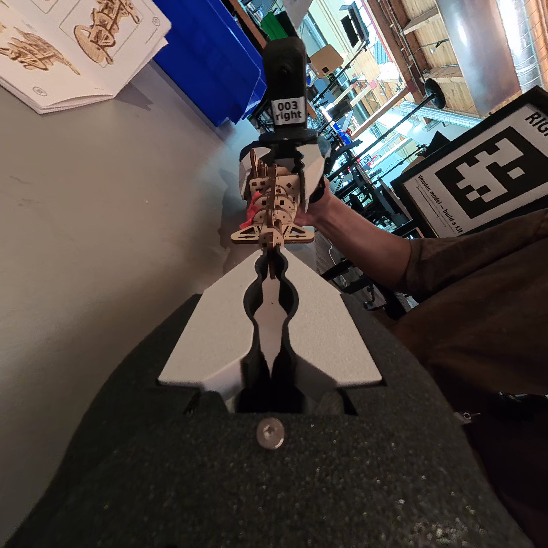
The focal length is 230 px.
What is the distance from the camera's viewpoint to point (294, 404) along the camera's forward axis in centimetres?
18.2

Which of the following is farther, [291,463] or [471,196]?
[471,196]

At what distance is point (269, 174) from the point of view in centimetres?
21.0

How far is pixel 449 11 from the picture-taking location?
280.0cm

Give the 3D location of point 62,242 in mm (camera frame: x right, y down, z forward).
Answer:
(-114, -17, 124)

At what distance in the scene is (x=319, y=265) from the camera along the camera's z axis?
2.344 metres

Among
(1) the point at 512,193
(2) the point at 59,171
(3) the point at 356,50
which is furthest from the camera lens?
(3) the point at 356,50

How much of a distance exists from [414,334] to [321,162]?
30.6 cm

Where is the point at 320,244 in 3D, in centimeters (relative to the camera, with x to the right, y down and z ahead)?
(54.2, -34.2, 268.5)

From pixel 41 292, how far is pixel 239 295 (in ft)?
0.310

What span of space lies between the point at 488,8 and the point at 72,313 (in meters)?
4.847

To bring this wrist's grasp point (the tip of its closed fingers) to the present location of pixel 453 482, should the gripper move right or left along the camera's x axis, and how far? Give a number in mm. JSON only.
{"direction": "right", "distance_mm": 34}

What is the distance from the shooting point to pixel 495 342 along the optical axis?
0.948ft

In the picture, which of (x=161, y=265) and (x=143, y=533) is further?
(x=161, y=265)

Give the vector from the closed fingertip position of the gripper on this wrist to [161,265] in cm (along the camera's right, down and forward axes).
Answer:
(-8.0, 0.8, 1.0)

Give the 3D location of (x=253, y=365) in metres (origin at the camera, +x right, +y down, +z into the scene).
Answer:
(-0.006, 0.028, 0.071)

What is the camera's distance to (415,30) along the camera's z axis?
4.850m

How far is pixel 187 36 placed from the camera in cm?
30.2

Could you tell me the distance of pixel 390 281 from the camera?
44.7 cm

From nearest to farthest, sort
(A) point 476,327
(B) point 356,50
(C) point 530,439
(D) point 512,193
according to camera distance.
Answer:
(C) point 530,439, (A) point 476,327, (D) point 512,193, (B) point 356,50

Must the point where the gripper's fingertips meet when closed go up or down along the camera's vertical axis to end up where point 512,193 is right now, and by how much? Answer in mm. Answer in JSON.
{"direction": "up", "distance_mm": 151}

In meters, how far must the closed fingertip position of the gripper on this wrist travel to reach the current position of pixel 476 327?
0.330

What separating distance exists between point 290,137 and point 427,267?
0.323 meters

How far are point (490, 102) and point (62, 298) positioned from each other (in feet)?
16.728

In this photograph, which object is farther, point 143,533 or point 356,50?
point 356,50

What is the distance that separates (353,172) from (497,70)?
2.159 metres

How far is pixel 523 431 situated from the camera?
0.239 metres
